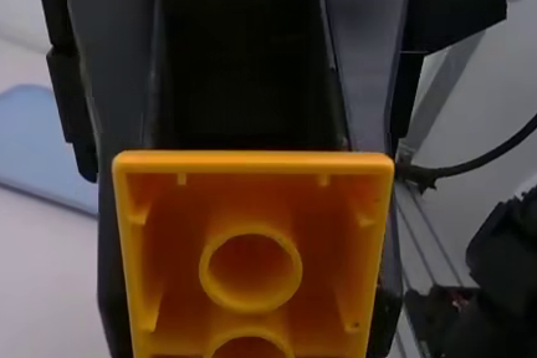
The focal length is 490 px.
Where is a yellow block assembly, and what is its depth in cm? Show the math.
Pixel: (252, 247)
Edge pixels: (131, 320), (369, 320)
Size in the image = 369 - 131 = 238 px
Physical size ≈ 3.3 cm
Depth = focal length · physical size / size in the image = 490 · 3.3 / 238 = 6.8 cm
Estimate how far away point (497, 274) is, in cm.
36.2
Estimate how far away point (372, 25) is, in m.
0.100
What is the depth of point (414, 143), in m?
0.873
